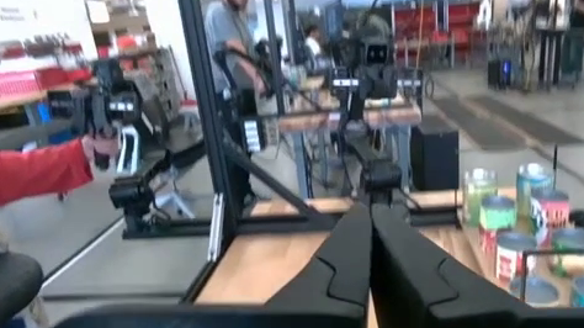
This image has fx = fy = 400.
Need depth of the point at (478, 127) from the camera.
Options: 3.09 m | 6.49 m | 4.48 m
4.48 m

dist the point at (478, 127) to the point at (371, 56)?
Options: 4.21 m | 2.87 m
4.21 m

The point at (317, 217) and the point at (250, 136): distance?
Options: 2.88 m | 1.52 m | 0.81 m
1.52 m

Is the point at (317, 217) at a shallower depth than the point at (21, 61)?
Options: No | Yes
Yes

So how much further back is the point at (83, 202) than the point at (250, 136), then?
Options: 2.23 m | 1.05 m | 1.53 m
1.53 m

